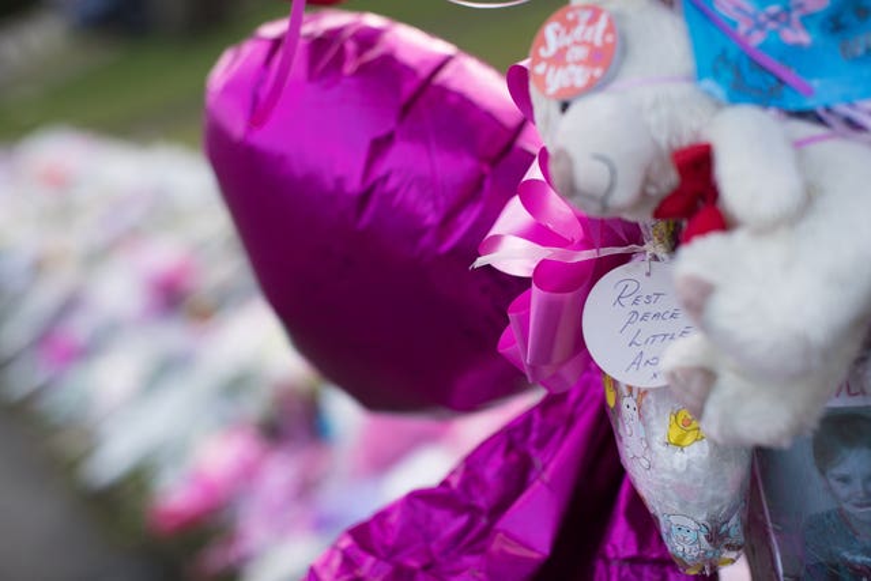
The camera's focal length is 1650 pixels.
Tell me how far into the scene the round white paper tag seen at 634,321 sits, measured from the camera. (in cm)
Around 99.1 centimeters

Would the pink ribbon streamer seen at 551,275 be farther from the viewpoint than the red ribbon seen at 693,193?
Yes

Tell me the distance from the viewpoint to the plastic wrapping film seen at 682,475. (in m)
Around 0.974 meters

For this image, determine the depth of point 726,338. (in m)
Around 0.812 meters

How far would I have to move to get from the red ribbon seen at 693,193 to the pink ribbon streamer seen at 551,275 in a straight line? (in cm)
Around 17.5 centimeters

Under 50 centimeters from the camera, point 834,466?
No

